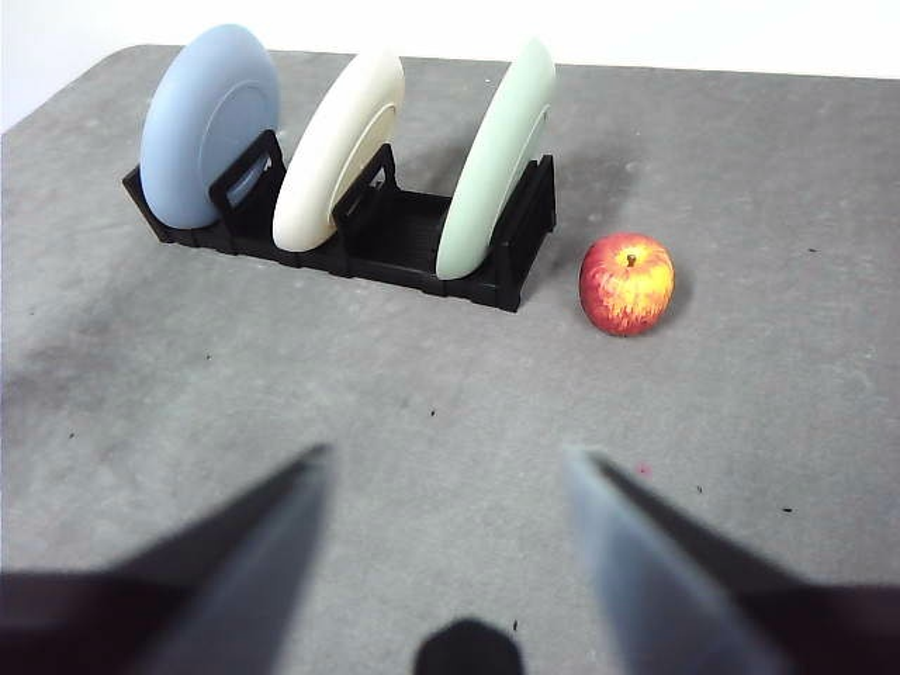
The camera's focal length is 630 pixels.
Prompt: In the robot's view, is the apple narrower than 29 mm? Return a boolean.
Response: false

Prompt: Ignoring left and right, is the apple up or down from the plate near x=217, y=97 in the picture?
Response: down

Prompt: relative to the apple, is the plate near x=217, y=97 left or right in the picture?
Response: left

